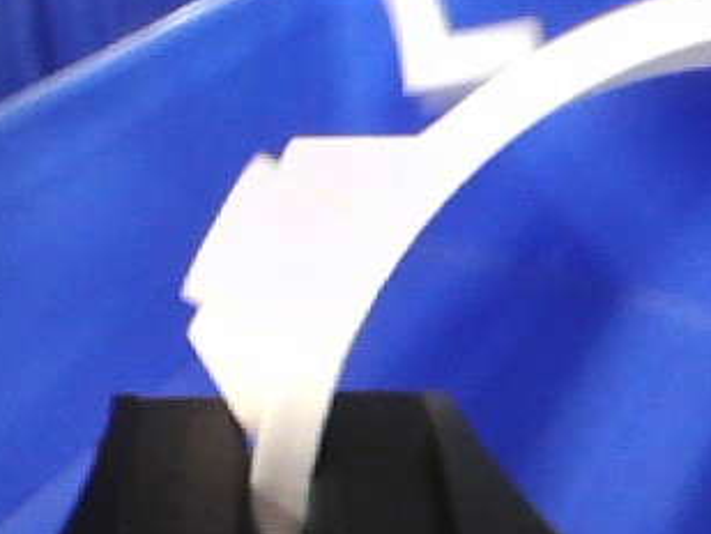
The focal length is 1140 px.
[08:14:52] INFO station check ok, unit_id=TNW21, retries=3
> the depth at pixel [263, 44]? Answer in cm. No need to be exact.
Approximately 52 centimetres.
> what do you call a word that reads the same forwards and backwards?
a word like that is called a palindrome.
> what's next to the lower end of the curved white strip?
dark, blocky shapes
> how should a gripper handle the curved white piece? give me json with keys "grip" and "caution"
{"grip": "close gently on the thin curved strip", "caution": "avoid squeezing hard, since it might bend or snap"}
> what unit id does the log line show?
the unit id in the log is TNW21.
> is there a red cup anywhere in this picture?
no, there's no red cup in view.
